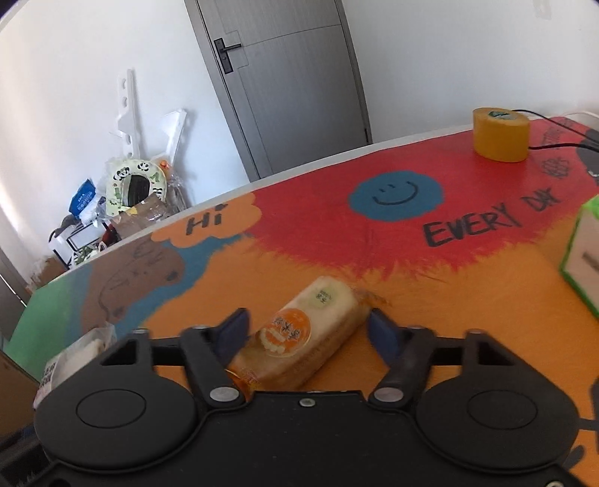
A straight line from the spot at (146, 178) to the wrapped sandwich-biscuit pack at pixel (303, 337) would be 1567 mm long.
The camera is separated from the spot at (146, 178) by 1348 mm.
The distance from the camera to the spot at (250, 224) comes out to 289 mm.
